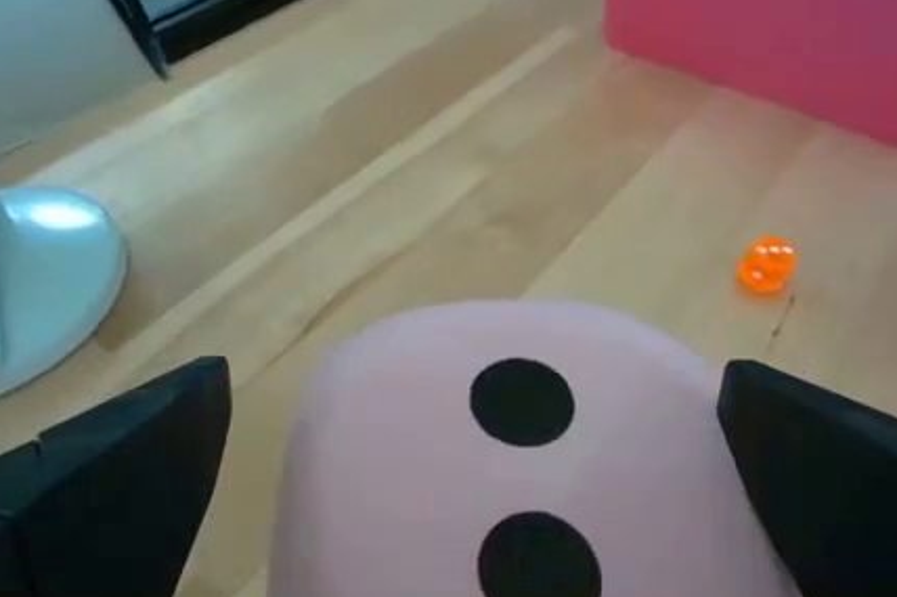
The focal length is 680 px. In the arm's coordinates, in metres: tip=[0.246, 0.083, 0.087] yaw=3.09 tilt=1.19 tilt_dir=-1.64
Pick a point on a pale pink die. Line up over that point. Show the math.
Pale pink die: at (537, 474)
Where the gripper would land: (469, 389)
Gap right in the image ≈ 0.009 m
Gap up in the image ≈ -0.017 m
Image right, in the arm's axes = (cos(yaw), sin(yaw)) = (cos(3.09), sin(3.09)) = (-0.999, 0.052)
Image up, in the arm's axes = (-sin(yaw), cos(yaw)) = (-0.052, -0.999)
Move = gap right × image right + gap up × image up = 0.009 × (-0.999, 0.052) + (-0.017) × (-0.052, -0.999) = (-0.008, 0.017) m
Goal = tip + move = (0.246, 0.083) + (-0.008, 0.017) = (0.238, 0.100) m
Length of the move = √((-0.008)² + 0.017²) = 0.019 m
Lined up before the move (within 0.02 m)? 0.019 < 0.02, so yes
